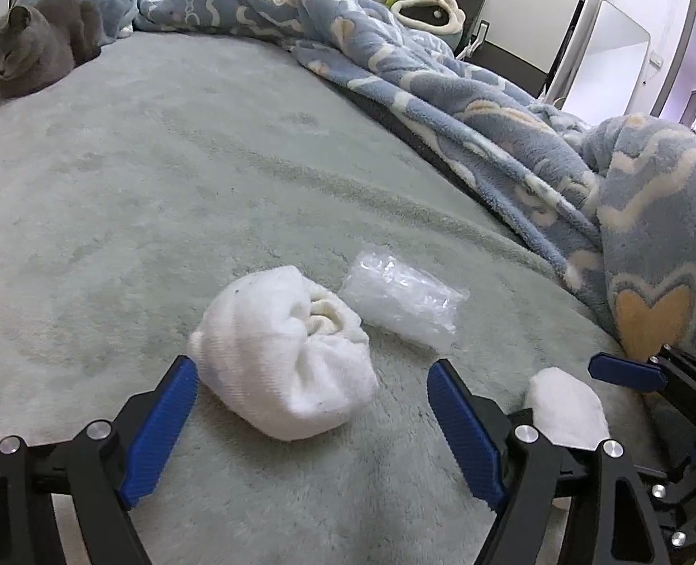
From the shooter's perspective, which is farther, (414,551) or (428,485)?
(428,485)

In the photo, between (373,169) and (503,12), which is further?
(503,12)

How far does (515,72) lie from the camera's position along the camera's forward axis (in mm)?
1514

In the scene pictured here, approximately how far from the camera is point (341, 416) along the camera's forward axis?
0.108 m

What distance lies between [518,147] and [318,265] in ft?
0.886

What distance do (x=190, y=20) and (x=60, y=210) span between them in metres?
0.741

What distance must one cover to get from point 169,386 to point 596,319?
315 mm

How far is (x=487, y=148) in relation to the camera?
314mm

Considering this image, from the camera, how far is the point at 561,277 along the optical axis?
10.57 inches

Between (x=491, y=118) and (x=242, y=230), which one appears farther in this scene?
(x=491, y=118)

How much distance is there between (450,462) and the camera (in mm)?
135

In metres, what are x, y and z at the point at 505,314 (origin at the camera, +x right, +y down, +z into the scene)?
(0.108, 0.022, 0.217)

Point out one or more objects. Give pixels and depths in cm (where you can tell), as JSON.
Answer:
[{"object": "rolled white cloth", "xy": [284, 355], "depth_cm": 10.3}, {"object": "crumpled clear plastic bag", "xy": [401, 302]}, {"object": "grey cat", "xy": [41, 45]}, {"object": "grey-green bed cover", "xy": [180, 168], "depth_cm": 22.0}, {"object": "blue patterned blanket", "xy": [482, 112], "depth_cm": 34.0}]

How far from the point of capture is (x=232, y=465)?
0.360 feet

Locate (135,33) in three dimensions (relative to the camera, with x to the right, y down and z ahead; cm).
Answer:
(-50.8, -61.9, 55.8)

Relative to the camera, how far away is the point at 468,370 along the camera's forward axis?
6.90 inches

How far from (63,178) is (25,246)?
0.237ft

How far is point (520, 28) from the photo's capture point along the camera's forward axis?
52.79 inches
